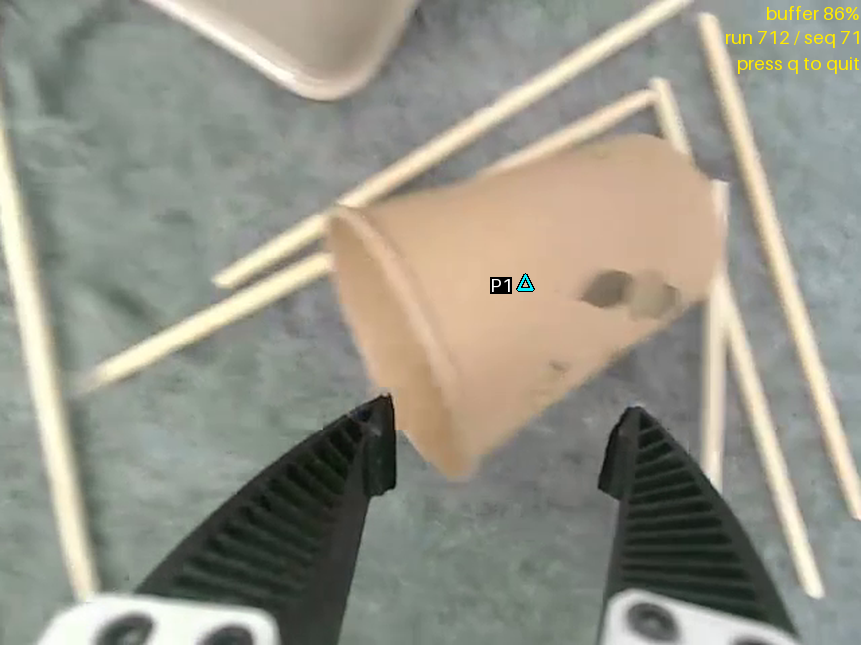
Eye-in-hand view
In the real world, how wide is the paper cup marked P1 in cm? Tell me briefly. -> 5.7 centimeters, roughly.
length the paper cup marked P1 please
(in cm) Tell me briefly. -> I'd put the paper cup marked P1 at 9.9 centimeters.
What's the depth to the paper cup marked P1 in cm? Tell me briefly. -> The camera is 13.0 centimeters from the paper cup marked P1.
